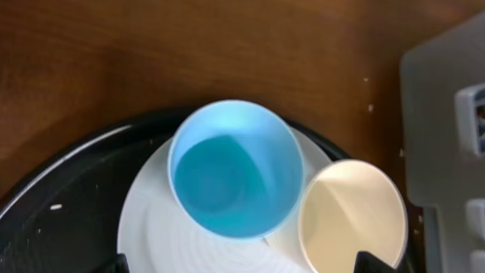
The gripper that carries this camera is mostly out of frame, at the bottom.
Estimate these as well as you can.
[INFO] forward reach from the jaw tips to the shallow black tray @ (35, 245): 9.3 centimetres.
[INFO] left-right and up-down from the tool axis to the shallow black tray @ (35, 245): 14.1 centimetres to the left, 7.4 centimetres down.
